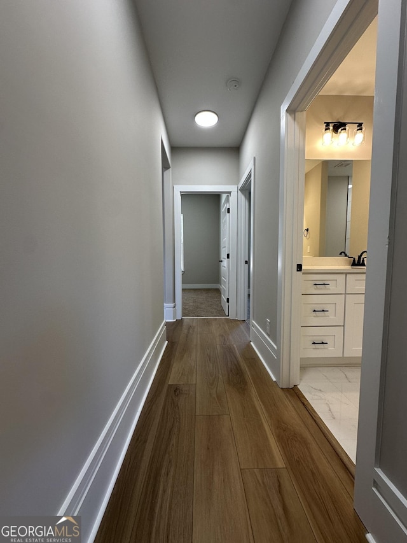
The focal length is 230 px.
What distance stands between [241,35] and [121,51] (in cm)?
99

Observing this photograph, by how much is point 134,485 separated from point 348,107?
10.7 feet

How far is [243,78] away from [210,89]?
0.32 m

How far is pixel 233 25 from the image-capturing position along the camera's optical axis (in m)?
1.58

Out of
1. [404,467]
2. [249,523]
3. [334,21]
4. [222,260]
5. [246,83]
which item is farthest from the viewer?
[222,260]

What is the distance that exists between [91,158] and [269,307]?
5.32ft

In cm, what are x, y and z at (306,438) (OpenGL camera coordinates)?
(54, -87, -123)

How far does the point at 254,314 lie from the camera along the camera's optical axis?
250cm

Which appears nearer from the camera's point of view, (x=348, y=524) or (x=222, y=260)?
(x=348, y=524)

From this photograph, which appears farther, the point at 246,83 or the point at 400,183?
the point at 246,83

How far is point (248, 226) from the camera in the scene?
342 centimetres

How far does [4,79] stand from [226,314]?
3523 mm

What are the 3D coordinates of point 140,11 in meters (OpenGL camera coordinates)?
(-0.40, 1.66, -1.50)

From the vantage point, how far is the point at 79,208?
30.3 inches

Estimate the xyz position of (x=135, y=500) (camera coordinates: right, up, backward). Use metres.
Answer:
(-0.26, -0.89, -0.92)

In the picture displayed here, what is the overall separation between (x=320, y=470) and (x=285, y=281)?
39.6 inches

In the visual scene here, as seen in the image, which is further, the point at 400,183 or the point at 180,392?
the point at 180,392

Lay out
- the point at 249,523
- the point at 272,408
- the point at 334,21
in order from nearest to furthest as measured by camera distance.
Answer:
the point at 249,523, the point at 334,21, the point at 272,408

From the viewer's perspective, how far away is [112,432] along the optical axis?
1003 mm

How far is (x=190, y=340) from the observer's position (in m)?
2.63

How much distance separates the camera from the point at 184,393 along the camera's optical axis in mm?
1620

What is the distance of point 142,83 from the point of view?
1.62 meters

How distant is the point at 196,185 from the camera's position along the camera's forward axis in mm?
3377
